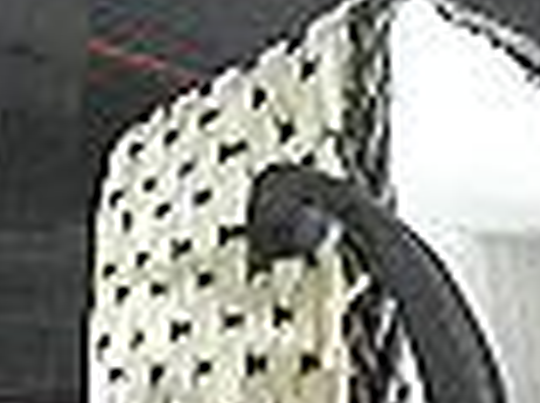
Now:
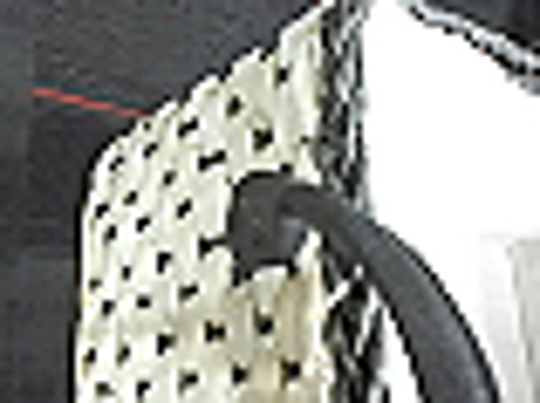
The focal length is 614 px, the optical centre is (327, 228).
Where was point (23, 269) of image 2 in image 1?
[67, 237]
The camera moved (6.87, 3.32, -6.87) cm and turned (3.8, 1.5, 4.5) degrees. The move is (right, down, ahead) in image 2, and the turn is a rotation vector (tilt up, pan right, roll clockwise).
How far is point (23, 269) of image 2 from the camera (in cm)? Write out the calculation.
In image 1: (67, 237)
Lens distortion: small
Without the rotation = (67, 237) rotated by (-3.8, -1.5, -4.5) degrees = (50, 300)
Disparity in y = 300 − 269 = 31 px
Pixels from centre = 300 − 228 = 72 px
Depth = (focal length × move down − pixels from centre × move ahead) / disparity = (614 × 3.32 − 72 × (-6.87)) / 31 = (2038.48 − (-494.64)) / 31 = 2533.12 / 31 = 81.7 cm
